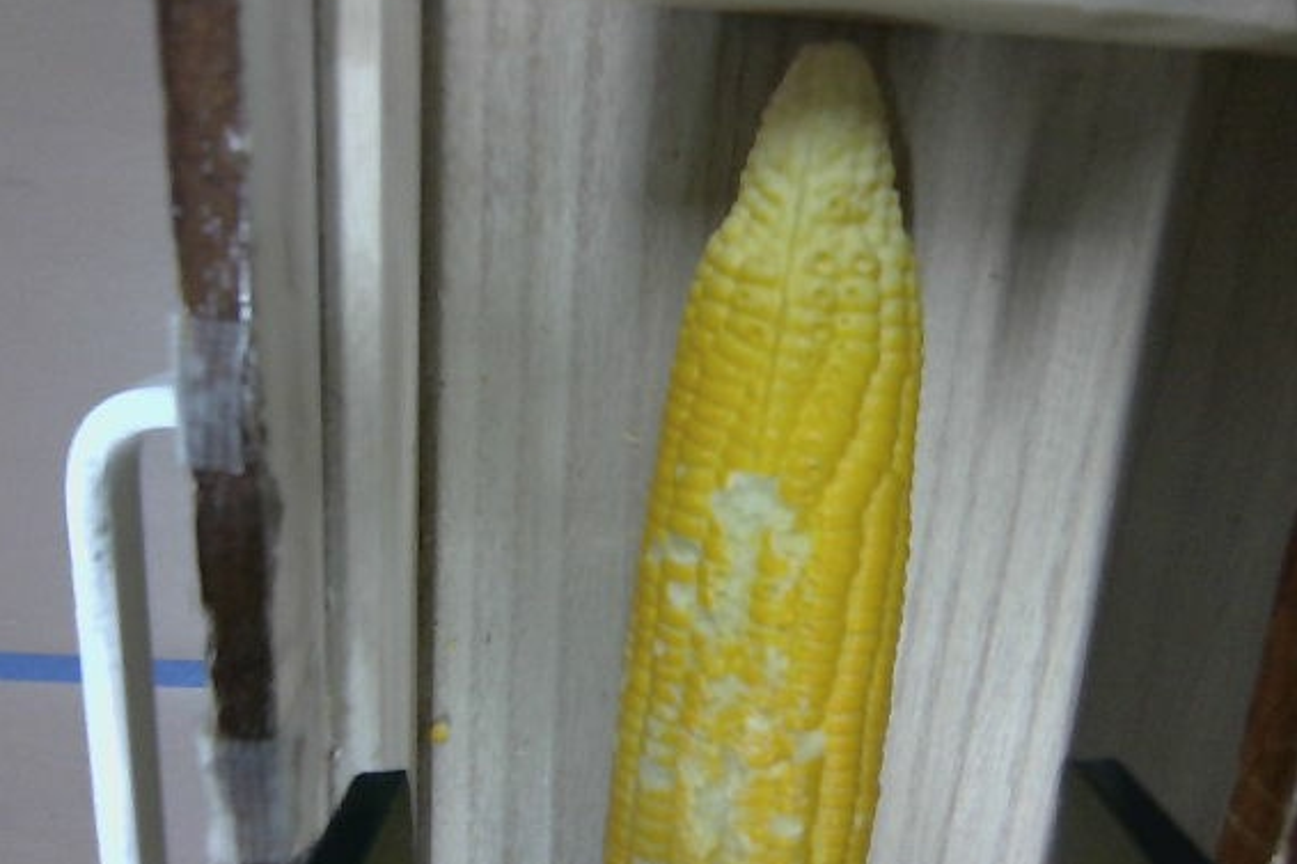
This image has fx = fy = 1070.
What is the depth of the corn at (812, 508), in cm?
16.9
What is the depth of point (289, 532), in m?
0.146
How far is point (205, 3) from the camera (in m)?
0.118
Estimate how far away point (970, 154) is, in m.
0.193
